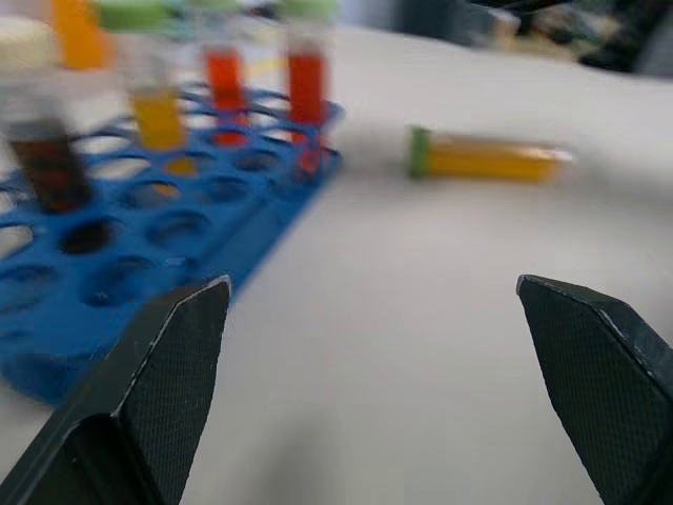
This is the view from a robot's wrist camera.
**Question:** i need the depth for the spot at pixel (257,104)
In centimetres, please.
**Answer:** Approximately 29.3 cm.

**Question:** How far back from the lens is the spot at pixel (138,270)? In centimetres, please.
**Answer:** I'd say 17.2 cm.

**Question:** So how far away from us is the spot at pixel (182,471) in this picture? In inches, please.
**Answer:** The camera is 2.8 in from the spot at pixel (182,471).

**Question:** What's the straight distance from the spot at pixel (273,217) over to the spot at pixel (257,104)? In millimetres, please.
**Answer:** That's roughly 104 mm.

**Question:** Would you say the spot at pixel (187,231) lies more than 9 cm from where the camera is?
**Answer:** Yes.

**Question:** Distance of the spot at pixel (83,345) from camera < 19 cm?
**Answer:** Yes.

